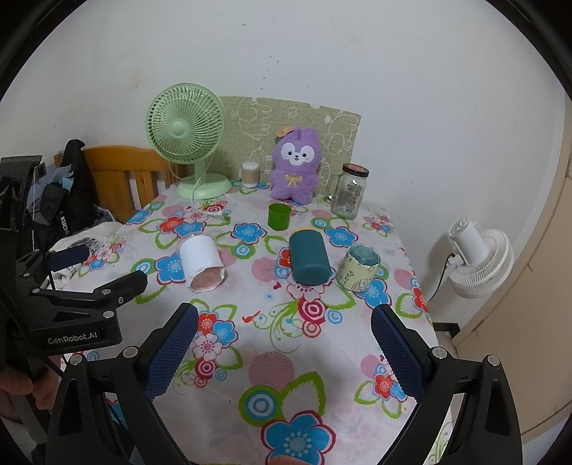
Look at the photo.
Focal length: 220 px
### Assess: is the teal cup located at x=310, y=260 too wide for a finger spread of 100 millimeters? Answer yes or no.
No

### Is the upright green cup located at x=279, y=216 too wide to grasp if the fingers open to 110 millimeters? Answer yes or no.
No

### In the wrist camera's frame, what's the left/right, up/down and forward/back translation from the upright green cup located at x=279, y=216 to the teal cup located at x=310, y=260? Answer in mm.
Right 53 millimeters; down 87 millimeters; back 125 millimeters

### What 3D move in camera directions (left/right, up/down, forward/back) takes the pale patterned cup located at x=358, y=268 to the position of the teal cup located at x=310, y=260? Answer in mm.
Left 80 millimeters; up 14 millimeters; forward 13 millimeters

